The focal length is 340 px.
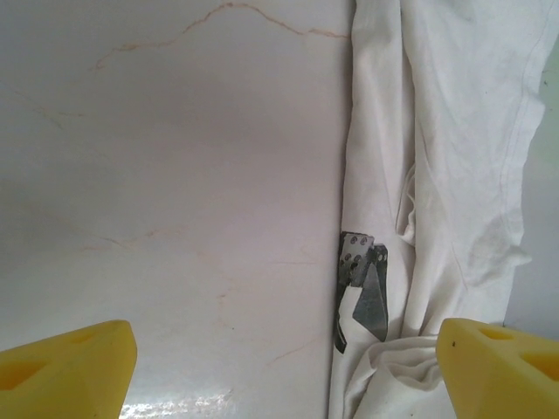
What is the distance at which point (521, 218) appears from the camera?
258mm

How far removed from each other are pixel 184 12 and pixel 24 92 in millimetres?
67

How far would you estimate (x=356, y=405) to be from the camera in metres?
0.19

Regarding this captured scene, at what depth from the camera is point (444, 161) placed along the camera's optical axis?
0.697 feet

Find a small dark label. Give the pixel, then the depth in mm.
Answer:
[362,292], 185 mm

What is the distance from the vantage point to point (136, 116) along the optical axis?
131 millimetres

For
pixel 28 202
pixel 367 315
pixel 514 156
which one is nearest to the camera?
pixel 28 202

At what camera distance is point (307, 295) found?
0.18m

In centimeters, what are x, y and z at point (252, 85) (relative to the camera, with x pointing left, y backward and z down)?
(1.2, -15.6, -5.6)

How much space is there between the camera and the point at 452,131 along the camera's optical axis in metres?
0.22

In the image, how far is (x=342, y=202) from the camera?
186 millimetres

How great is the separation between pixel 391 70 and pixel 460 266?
0.438ft

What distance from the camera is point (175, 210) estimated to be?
0.461ft

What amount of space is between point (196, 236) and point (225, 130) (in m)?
0.05

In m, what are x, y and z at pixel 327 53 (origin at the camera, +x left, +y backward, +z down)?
(-0.025, -0.177, -0.080)

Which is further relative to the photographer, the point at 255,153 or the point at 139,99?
the point at 255,153

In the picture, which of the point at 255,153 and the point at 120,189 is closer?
the point at 120,189

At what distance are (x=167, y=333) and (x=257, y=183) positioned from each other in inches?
2.94
